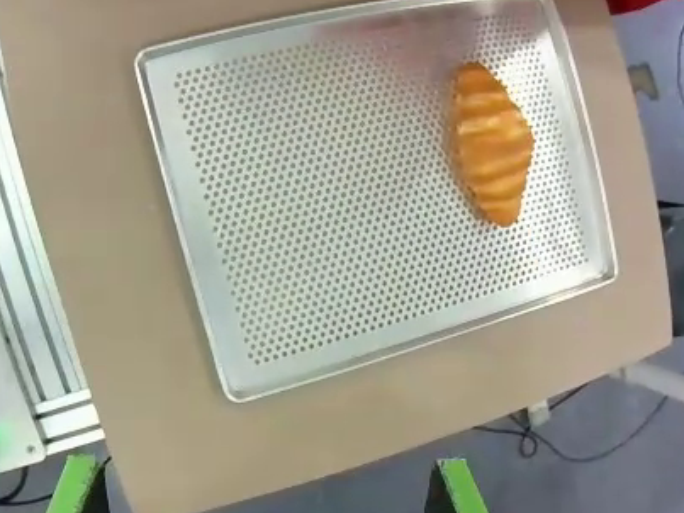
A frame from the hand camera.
Which is closer to where the photo was taken from, point column 109, row 432 or point column 406, row 498?
=> Point column 109, row 432.
How far into the scene is point column 459, row 245, counting from the camera?
=> 0.56 m.
Point column 213, row 53 and point column 296, row 491: which one is nearer to the camera?
=> Point column 213, row 53.
What is the direct line distance between point column 213, row 53 and point column 610, row 400?
=> 1.59 m.
